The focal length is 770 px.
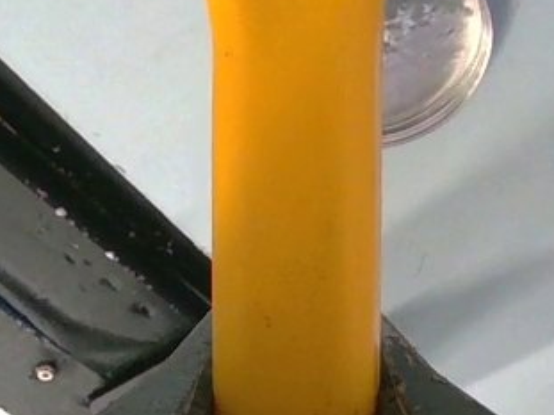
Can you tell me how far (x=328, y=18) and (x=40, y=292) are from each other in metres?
0.297

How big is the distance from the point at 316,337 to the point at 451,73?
23.7 cm

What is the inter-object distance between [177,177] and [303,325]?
0.243m

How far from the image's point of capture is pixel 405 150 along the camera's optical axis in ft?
1.117

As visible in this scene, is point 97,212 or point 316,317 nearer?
point 316,317

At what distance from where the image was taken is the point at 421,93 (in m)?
0.317

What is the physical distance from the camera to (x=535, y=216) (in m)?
0.376

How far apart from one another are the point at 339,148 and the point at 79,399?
1.150ft

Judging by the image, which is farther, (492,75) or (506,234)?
(506,234)

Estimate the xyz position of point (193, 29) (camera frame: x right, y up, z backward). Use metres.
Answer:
(-0.031, 0.067, -0.292)

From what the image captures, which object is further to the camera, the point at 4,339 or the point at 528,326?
the point at 528,326

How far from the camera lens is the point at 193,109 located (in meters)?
0.314

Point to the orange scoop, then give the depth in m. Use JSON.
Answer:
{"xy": [294, 246], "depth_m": 0.097}

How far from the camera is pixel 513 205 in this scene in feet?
1.213

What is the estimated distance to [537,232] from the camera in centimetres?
38.4

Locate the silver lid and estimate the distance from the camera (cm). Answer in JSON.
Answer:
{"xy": [433, 41], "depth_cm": 30.3}

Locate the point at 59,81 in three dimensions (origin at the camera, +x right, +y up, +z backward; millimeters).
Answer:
(-83, 48, -299)

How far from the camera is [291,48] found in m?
0.098

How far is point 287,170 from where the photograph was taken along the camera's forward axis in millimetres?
97
